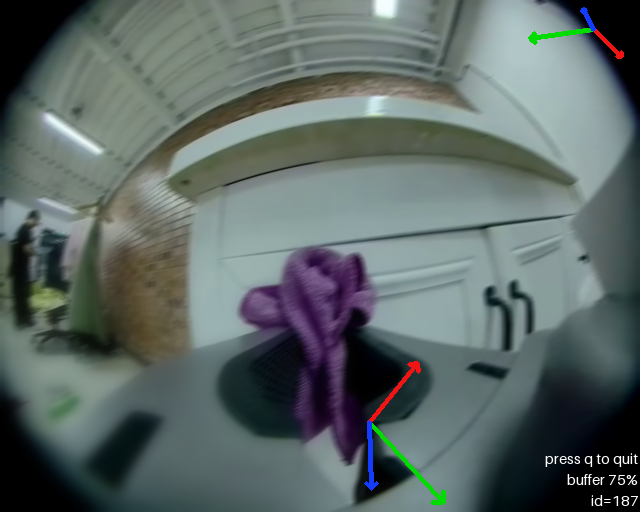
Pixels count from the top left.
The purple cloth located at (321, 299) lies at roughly 3.7 inches from the camera.
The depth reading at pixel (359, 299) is 3.9 inches.
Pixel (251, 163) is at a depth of 5.3 inches.
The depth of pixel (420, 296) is 4.5 inches.
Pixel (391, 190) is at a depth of 5.2 inches.
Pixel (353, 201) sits 5.2 inches from the camera.
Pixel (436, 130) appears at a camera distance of 4.1 inches.
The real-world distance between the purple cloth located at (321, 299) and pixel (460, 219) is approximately 6.1 inches.
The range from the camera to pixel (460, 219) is 4.6 inches.
